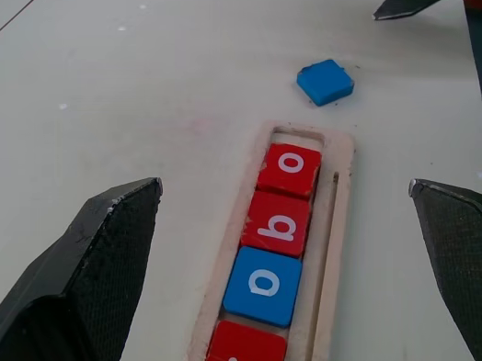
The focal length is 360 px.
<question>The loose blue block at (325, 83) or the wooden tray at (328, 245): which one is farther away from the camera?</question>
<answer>the loose blue block</answer>
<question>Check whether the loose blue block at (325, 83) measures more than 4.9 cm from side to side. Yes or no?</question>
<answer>no</answer>
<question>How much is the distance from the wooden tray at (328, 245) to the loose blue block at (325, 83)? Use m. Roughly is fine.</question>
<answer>about 0.12 m</answer>
